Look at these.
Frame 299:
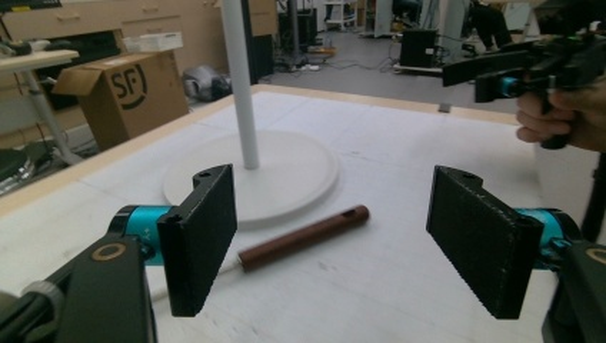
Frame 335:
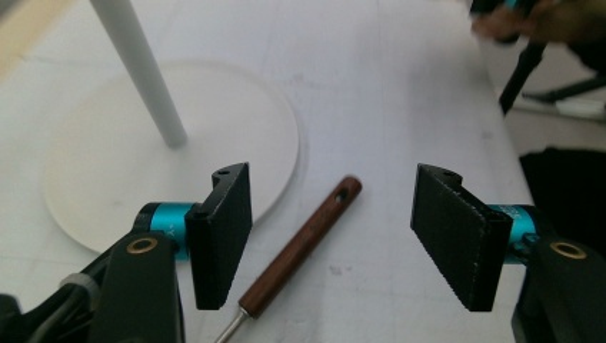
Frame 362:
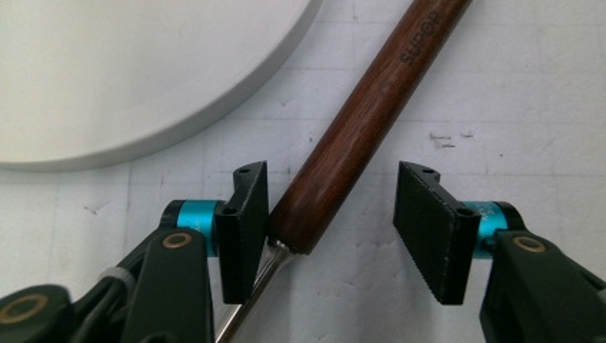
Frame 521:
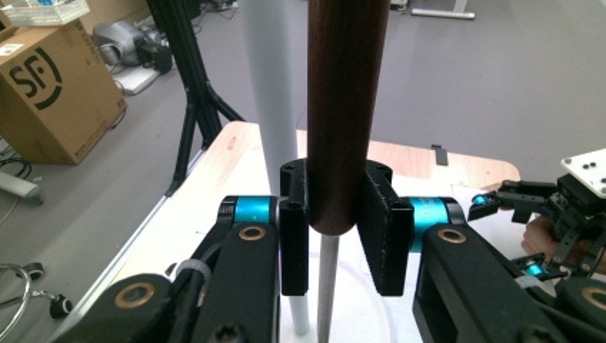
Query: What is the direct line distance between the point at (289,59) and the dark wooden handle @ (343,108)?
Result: 0.06 m
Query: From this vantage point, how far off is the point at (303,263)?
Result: 0.08 m
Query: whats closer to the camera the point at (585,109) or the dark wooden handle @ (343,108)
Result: the dark wooden handle @ (343,108)
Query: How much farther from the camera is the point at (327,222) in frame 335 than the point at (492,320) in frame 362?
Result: 0.16 m
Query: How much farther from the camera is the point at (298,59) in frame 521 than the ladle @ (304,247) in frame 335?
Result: 1.94 m
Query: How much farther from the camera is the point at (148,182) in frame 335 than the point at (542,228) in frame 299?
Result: 0.18 m
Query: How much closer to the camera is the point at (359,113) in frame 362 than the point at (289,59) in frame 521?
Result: 0.03 m
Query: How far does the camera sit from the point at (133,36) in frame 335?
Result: 0.18 m
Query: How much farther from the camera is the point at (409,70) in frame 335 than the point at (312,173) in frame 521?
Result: 0.24 m
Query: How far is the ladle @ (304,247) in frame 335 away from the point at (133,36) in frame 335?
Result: 0.17 m
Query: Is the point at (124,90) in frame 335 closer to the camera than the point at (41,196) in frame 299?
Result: yes
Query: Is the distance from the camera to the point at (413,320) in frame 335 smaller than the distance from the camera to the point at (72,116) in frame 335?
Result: yes
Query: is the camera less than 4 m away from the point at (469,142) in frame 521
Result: yes
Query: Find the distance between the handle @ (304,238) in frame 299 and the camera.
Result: 0.27 m
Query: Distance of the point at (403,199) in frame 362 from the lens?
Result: 0.09 m
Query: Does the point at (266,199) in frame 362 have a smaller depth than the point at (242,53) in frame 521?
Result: yes
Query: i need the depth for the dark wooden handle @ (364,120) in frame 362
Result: 0.10 m
